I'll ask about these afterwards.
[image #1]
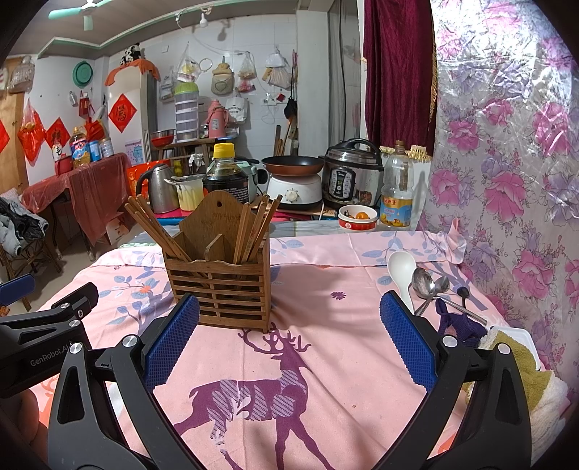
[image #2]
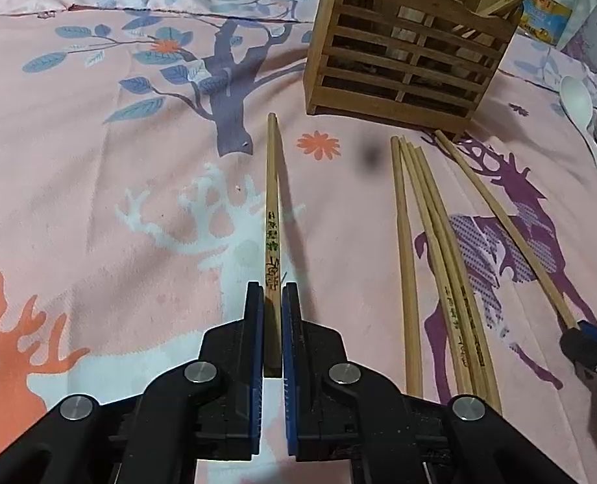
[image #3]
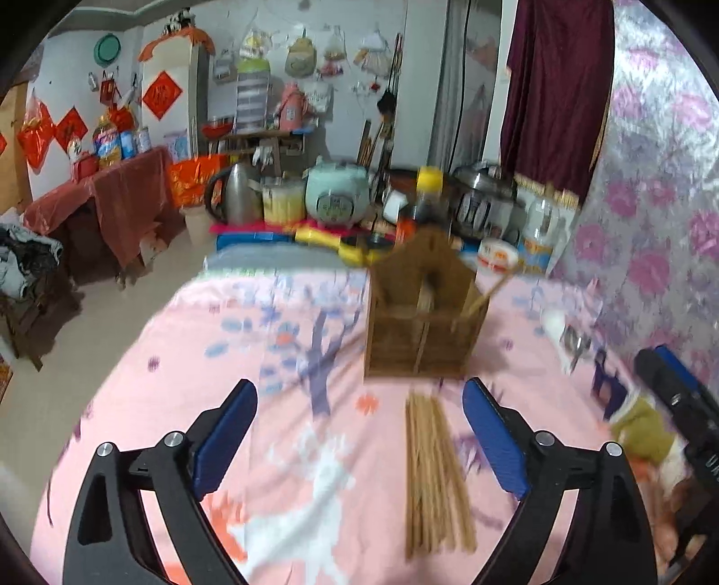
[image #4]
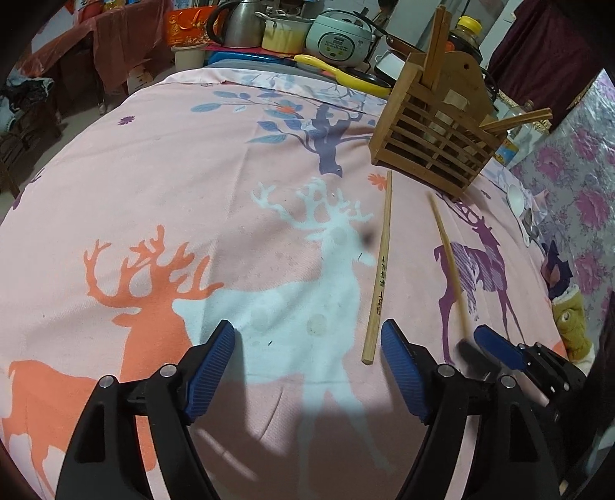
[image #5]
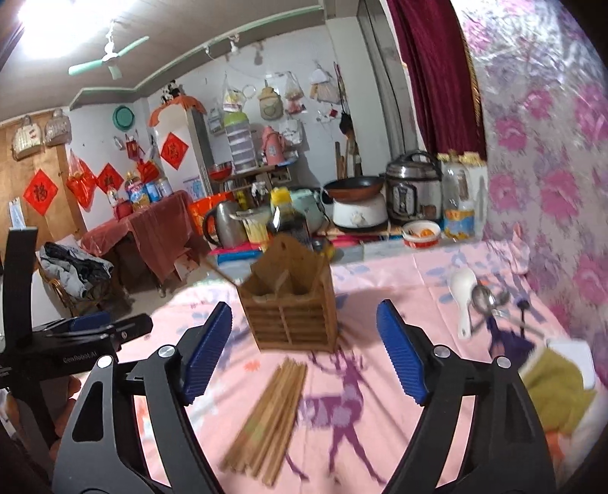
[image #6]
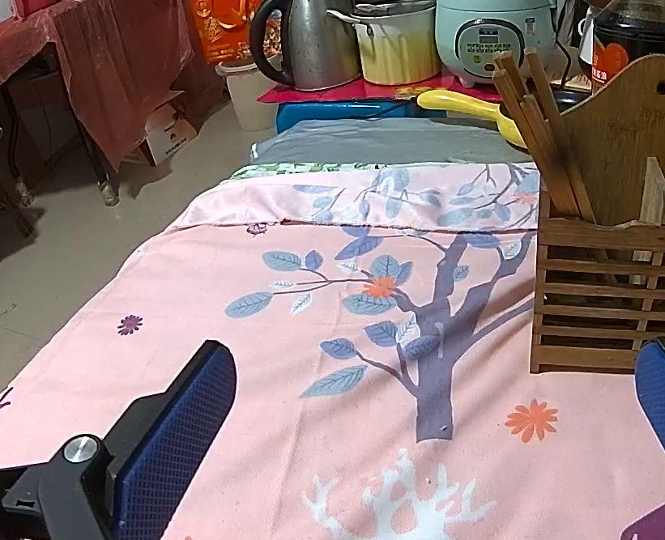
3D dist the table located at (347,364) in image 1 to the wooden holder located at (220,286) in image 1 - 199 millimeters.
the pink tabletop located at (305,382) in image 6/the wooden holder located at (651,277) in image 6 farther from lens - The pink tabletop.
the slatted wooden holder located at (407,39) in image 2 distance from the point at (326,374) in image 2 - 257 millimeters.
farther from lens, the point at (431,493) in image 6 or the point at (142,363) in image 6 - The point at (142,363) in image 6.
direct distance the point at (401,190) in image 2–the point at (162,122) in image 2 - 165 millimeters.
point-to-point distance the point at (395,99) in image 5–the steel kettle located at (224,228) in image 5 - 1884 millimeters.
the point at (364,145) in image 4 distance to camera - 278 millimeters.
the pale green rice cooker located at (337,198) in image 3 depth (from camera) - 804 millimeters.
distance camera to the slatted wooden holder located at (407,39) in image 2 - 256 millimeters.
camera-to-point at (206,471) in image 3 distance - 61 millimeters.
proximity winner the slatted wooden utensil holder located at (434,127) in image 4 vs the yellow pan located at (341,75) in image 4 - The slatted wooden utensil holder.
